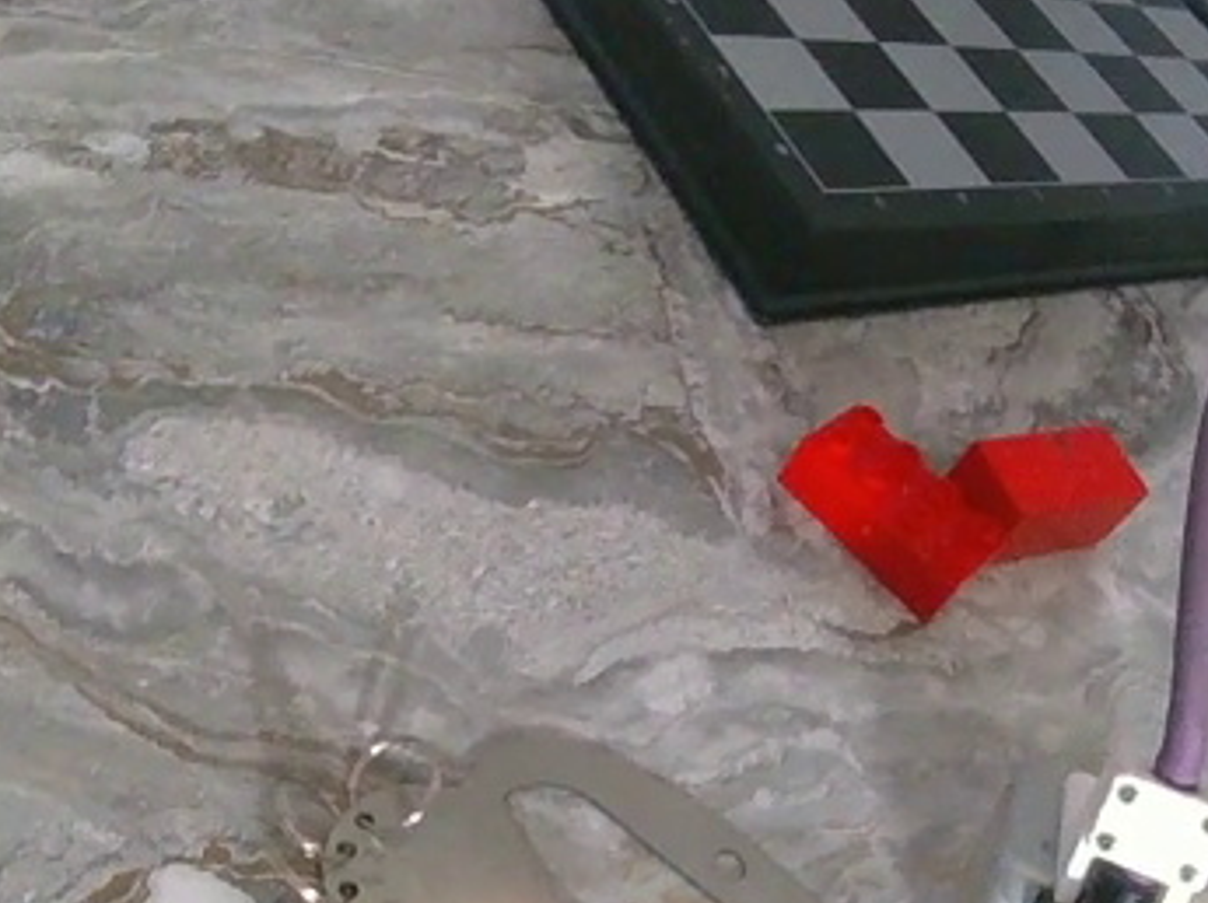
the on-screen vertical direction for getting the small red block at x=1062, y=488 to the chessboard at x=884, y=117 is up
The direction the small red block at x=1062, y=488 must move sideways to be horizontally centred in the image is left.
